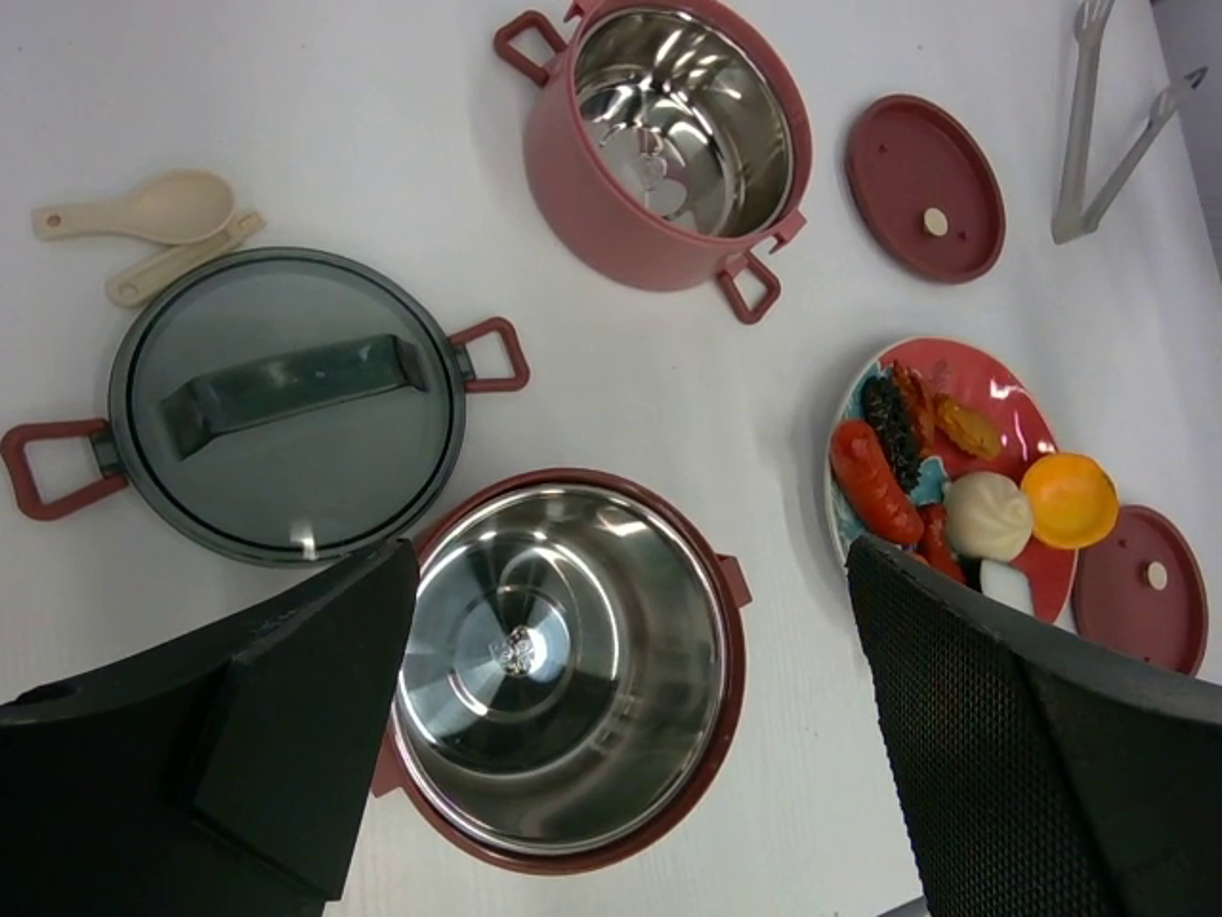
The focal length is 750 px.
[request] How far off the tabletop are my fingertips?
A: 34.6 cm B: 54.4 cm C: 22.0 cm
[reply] C
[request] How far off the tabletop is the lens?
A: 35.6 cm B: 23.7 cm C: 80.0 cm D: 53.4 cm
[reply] A
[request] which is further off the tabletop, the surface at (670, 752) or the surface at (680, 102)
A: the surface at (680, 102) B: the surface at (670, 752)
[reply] B
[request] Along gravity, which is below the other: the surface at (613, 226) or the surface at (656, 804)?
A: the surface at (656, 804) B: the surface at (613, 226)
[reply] B
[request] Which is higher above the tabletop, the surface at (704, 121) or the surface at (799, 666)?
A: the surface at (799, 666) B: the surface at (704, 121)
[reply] B
